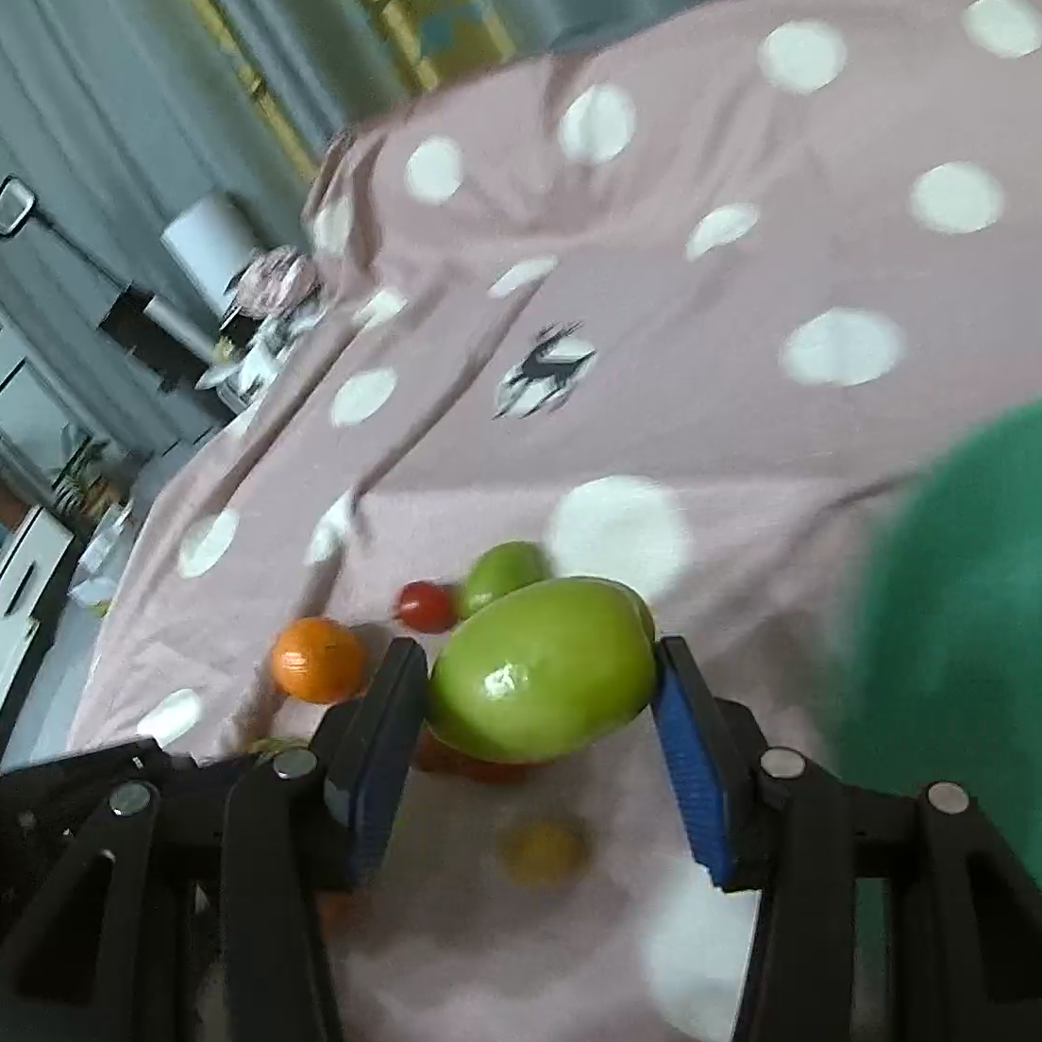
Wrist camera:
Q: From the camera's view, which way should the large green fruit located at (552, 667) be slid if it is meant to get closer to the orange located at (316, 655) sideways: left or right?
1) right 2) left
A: 2
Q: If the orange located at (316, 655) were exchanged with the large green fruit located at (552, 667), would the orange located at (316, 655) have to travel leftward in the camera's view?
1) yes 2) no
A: 2
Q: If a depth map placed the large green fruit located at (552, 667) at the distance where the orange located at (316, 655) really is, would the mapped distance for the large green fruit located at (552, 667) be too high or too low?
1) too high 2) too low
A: 1
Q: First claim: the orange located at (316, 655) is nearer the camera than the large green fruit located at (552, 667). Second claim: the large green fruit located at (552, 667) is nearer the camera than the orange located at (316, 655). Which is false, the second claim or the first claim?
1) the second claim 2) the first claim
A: 2
